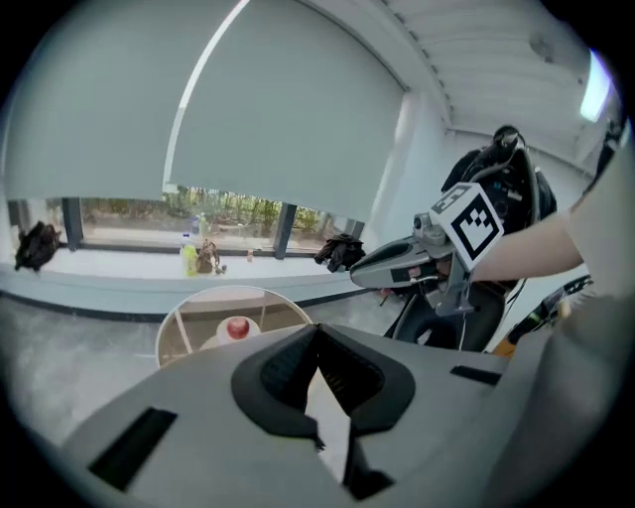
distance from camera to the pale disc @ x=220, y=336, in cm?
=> About 49.0 centimeters
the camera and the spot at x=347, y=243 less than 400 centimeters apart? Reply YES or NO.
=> YES
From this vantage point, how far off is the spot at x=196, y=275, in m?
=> About 0.864 meters
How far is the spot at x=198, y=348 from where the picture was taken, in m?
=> About 0.437 meters
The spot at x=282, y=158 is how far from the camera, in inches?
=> About 40.7 inches
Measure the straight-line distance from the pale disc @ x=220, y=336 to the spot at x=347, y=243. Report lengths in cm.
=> About 156.4 centimeters
